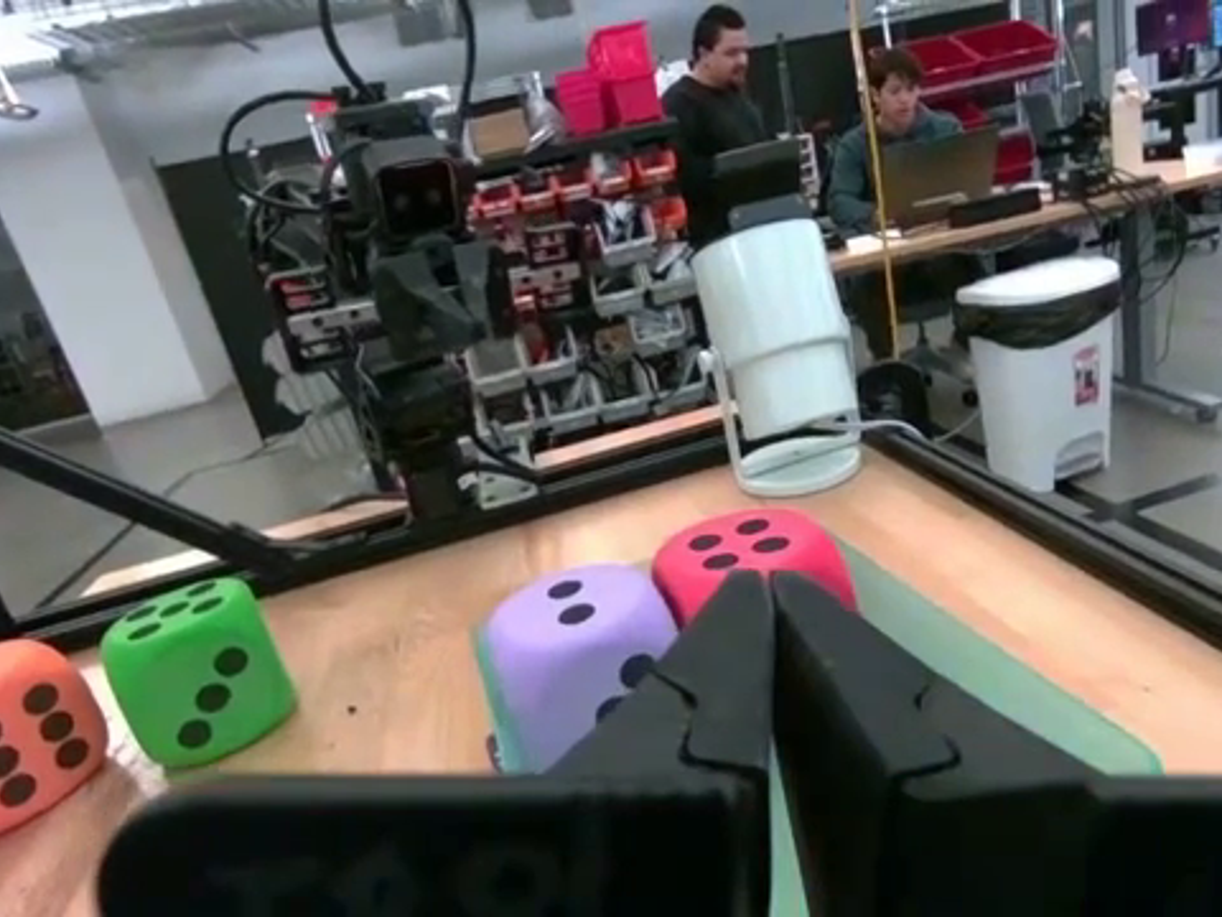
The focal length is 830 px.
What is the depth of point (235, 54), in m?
4.671
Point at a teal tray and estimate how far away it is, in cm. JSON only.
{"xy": [945, 645], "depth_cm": 34.5}
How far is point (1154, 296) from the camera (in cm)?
263.3
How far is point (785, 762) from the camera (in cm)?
9.0
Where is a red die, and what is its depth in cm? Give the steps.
Position in the image: (759, 538)
Opposite edges: (655, 573), (840, 556)
Span in the image = √((840 - 655)² + (573 - 556)²) = 186 px
Physical span ≈ 8.6 cm
Distance from the camera = focal length × physical span / span in the image = 830 × 8.6 / 186 = 38.4 cm
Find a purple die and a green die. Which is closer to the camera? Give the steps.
Purple die: at (584, 627), depth ≈ 35.4 cm
Green die: at (199, 678), depth ≈ 45.1 cm
Comparison: 35.4 < 45.1
Closer: purple die
